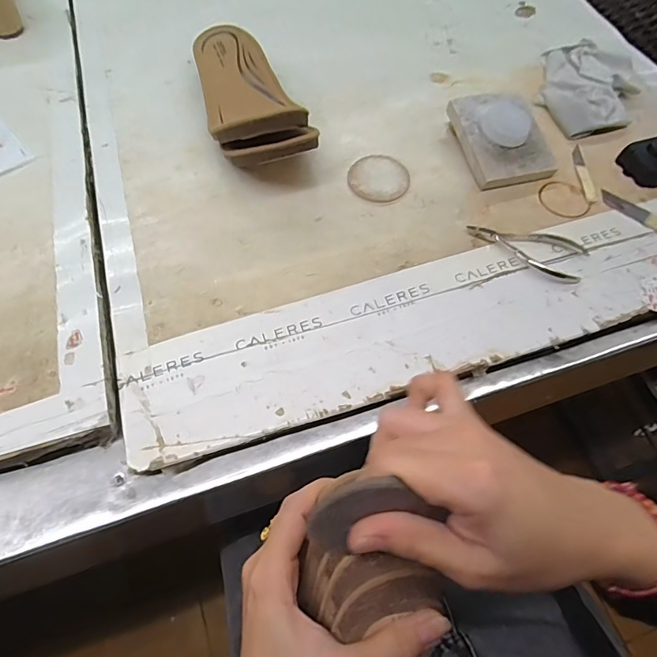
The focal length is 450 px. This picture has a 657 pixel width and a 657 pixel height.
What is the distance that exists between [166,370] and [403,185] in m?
0.27

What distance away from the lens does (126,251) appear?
39.4cm

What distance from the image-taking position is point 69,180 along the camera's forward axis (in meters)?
0.42

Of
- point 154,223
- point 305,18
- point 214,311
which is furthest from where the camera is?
point 305,18

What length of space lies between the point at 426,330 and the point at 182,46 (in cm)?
44.7

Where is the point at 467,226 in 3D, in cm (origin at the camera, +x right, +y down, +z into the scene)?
(12.6, -9.3, 40.7)

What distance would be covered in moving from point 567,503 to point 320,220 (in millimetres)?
297

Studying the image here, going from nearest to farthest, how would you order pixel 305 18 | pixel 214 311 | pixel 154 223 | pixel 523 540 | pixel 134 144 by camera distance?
1. pixel 523 540
2. pixel 214 311
3. pixel 154 223
4. pixel 134 144
5. pixel 305 18

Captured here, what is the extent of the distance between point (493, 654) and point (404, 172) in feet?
1.39

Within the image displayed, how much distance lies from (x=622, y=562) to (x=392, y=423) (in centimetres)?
11.6

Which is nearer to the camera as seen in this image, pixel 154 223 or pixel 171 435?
pixel 171 435

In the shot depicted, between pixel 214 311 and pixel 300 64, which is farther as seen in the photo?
pixel 300 64

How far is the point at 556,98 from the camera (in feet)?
1.58

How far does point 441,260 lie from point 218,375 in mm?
212

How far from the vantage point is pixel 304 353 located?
350 mm

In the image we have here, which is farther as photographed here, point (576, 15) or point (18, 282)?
point (576, 15)

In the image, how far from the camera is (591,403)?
3.743 ft

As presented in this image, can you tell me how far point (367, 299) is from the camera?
14.67 inches

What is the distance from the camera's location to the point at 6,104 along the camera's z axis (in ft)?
1.56

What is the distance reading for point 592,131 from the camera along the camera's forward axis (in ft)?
1.53

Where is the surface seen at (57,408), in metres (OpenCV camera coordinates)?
(-0.191, 0.057, 0.317)

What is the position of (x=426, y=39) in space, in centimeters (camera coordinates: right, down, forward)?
(11.8, -34.8, 54.1)

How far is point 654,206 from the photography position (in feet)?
1.39
